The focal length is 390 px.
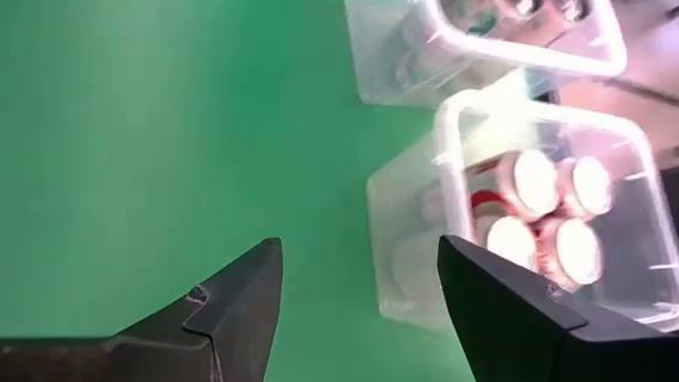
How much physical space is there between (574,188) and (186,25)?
384 mm

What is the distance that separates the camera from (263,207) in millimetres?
345

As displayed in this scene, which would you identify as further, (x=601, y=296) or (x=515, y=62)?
(x=601, y=296)

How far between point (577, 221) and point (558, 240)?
0.116ft

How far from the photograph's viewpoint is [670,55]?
107.32 inches

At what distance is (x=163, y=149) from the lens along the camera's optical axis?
319mm

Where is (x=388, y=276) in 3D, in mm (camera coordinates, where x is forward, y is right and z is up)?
(379, 47, -84)

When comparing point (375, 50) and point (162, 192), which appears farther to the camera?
point (375, 50)

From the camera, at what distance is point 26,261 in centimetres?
25.9

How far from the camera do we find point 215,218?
32.4cm

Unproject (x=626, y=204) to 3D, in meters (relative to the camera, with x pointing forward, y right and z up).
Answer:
(0.390, 0.287, -0.013)

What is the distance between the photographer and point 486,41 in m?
0.32

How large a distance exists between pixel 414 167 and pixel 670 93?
3.18m

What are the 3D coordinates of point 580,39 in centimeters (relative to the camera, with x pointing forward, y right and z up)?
(40.3, 25.0, 15.6)

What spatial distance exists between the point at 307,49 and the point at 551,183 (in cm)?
26.9

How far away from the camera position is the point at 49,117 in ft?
0.94

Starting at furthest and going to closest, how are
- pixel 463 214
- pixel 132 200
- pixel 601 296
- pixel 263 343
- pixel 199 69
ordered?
pixel 601 296 → pixel 199 69 → pixel 132 200 → pixel 463 214 → pixel 263 343

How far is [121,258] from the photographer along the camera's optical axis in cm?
28.6

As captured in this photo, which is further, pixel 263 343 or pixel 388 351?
pixel 388 351

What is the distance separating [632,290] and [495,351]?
1.314 ft

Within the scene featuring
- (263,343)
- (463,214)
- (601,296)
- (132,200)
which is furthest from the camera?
(601,296)

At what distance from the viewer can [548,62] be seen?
1.113ft

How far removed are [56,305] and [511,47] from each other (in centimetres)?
40.0
